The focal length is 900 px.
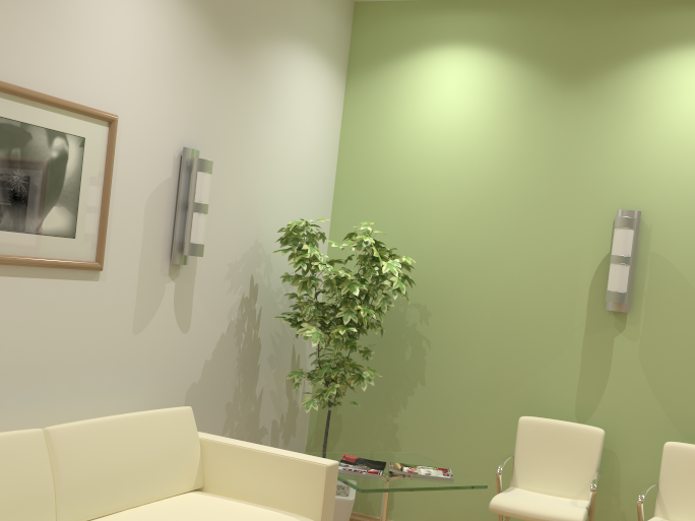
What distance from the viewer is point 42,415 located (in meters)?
3.87

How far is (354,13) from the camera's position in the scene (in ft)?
19.6

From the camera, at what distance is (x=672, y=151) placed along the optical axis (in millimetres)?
5007

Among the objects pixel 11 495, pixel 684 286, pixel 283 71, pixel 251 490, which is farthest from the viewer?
pixel 283 71

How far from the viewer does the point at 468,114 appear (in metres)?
5.57

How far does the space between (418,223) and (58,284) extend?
2.47 meters

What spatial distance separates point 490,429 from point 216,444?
6.18 ft

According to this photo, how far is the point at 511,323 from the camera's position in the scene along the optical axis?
5370 mm

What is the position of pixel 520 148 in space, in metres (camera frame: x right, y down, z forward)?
(1.04, -0.67, 5.41)

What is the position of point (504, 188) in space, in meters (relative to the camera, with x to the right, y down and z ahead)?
(0.95, -0.44, 5.44)

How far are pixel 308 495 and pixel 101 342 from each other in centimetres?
117

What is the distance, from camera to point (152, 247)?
441 centimetres

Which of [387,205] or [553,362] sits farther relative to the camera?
[387,205]

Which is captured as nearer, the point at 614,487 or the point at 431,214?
the point at 614,487

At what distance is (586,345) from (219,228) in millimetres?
2193

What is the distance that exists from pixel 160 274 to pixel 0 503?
1.54 meters

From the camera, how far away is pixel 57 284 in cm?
389

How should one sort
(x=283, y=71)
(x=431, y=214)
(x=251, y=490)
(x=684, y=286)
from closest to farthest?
1. (x=251, y=490)
2. (x=684, y=286)
3. (x=283, y=71)
4. (x=431, y=214)

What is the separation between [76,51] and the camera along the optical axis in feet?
12.7

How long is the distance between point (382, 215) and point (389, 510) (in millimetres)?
1881

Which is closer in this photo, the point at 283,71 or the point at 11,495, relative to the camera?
the point at 11,495

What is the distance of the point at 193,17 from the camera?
4.53 meters

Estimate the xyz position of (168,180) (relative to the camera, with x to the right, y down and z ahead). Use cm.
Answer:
(-87, -39, 447)
